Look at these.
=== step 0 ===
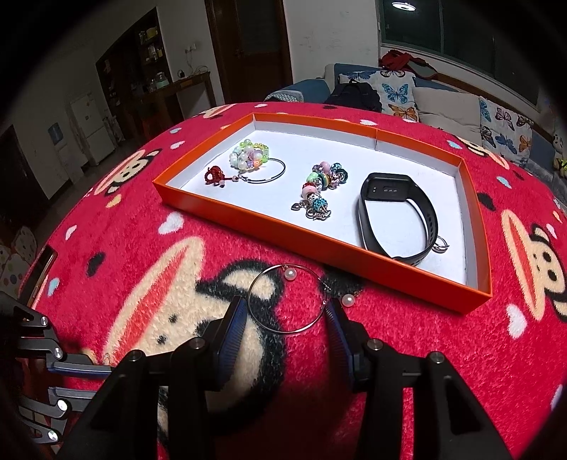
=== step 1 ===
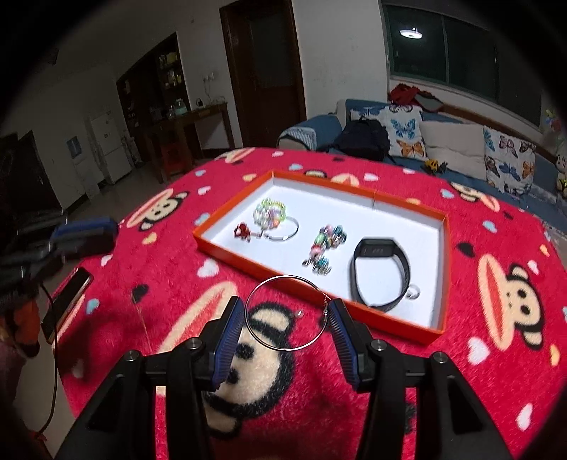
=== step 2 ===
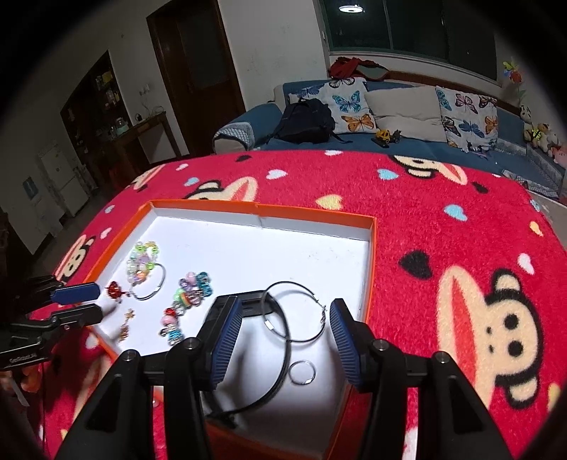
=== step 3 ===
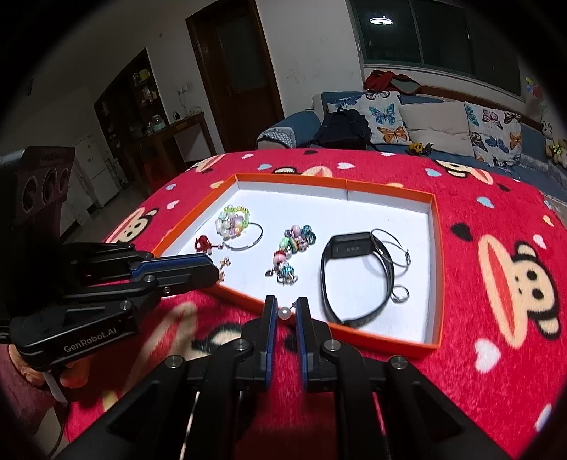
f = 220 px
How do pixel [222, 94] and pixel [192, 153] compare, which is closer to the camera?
pixel [222, 94]
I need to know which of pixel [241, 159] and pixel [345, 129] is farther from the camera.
pixel [345, 129]
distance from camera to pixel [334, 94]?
1.459 metres
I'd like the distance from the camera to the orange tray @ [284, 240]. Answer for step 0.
0.146 metres
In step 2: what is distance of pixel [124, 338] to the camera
0.160 metres
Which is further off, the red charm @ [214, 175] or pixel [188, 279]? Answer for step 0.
the red charm @ [214, 175]
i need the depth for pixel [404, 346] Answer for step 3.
0.116 metres
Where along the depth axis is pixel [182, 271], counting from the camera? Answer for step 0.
0.153 metres
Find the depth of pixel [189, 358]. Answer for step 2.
0.068 metres
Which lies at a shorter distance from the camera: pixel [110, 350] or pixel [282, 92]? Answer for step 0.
pixel [110, 350]
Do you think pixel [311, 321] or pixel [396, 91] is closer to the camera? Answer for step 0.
pixel [311, 321]
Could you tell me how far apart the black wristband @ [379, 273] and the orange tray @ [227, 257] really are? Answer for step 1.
0.173 metres
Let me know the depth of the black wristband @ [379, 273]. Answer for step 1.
0.226 metres
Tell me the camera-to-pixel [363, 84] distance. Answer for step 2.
1.183 metres
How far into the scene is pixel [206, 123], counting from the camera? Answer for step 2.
2.025 metres
